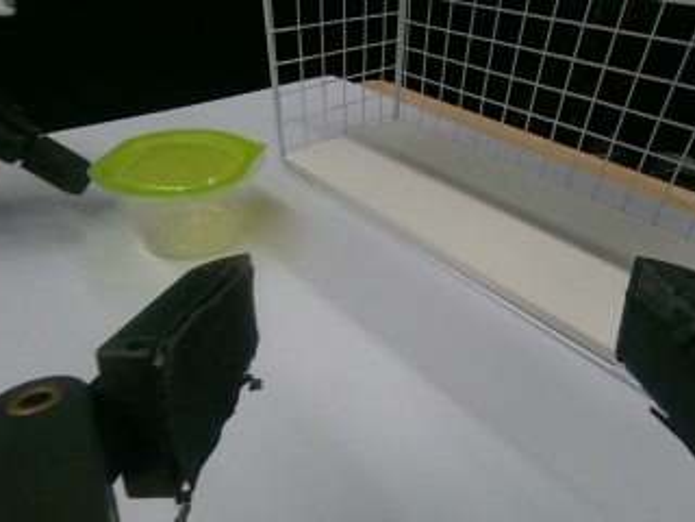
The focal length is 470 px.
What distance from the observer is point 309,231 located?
376 mm

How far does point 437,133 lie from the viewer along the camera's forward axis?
1.631ft

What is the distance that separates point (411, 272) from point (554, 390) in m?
0.12

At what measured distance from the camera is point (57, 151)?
350 mm

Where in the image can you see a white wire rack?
(602, 140)

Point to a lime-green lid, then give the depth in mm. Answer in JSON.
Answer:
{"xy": [179, 185], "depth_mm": 308}

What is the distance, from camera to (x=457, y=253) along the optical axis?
0.33 m

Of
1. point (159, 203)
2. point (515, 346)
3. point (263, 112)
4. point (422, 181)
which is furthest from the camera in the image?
point (263, 112)

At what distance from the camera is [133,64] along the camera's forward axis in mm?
660

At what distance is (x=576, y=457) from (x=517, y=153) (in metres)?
0.32

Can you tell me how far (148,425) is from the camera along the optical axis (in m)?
0.07

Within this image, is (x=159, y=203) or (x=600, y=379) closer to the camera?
(x=600, y=379)

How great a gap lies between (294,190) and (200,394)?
36.2 cm

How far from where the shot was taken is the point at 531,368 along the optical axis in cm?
26.3

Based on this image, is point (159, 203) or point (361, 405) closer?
point (361, 405)

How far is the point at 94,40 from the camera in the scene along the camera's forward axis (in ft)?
2.04

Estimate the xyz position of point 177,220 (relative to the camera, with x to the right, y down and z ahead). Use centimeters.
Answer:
(-11.0, -2.6, 31.8)

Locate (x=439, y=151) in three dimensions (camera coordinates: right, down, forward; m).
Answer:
(0.092, -0.109, 0.464)

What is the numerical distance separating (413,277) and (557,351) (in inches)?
4.18
